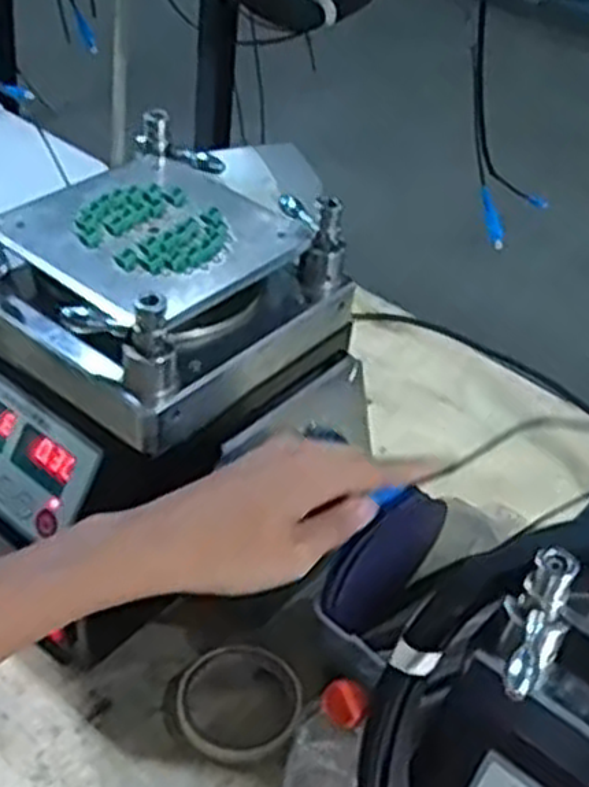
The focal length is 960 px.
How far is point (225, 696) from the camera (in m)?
0.698
